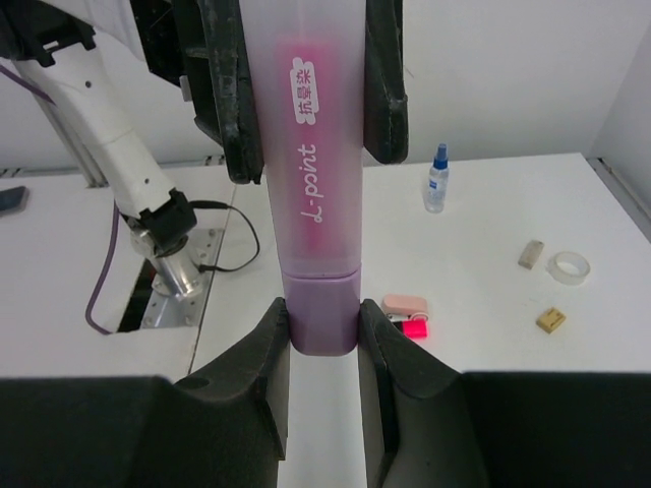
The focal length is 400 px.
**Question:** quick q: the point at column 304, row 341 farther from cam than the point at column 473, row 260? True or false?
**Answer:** false

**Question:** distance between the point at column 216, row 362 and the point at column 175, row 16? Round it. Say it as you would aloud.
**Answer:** eleven centimetres

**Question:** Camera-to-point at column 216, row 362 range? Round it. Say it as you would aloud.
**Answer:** nine centimetres

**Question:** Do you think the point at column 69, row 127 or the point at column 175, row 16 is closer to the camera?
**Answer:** the point at column 175, row 16

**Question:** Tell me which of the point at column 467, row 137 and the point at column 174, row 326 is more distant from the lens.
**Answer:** the point at column 467, row 137

